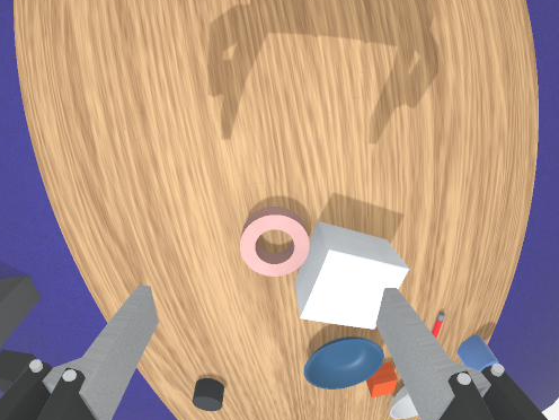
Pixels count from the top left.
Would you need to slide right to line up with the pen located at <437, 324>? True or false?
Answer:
True
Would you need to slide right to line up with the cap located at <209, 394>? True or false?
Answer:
False
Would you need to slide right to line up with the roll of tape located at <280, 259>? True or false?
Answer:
True
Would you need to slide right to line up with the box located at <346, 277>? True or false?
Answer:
True
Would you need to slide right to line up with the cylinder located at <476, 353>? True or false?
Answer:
True
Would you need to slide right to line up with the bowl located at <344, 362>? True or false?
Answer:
True
